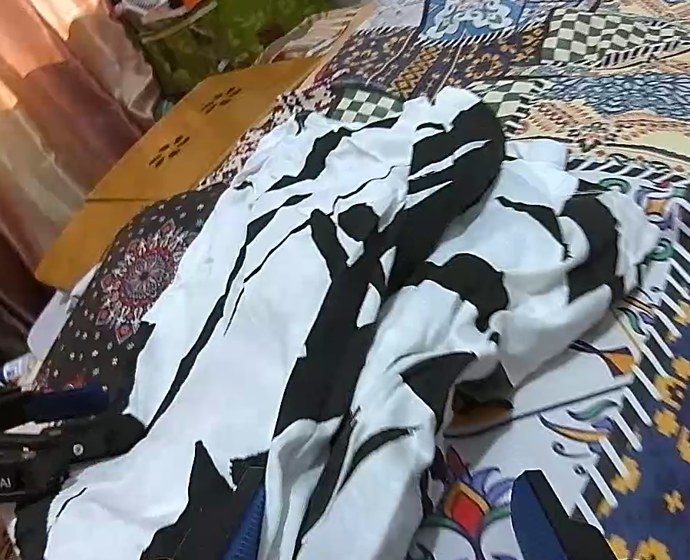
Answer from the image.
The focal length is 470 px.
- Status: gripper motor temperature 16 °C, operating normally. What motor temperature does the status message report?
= 16 °C
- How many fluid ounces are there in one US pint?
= 16 US fluid ounces
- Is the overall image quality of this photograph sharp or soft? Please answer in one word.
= Soft
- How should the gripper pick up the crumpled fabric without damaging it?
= Pinch a fold gently and lift slowly.
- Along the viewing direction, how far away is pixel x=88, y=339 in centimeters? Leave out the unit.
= 34.3
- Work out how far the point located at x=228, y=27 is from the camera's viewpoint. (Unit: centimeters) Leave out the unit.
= 132.7
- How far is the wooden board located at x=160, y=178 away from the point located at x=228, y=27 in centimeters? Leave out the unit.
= 94.9
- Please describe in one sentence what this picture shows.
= A crumpled black-and-white cloth lies on a colourful patterned bedspread, with a wooden board and a curtain behind it and parts of a gripper at the edges.
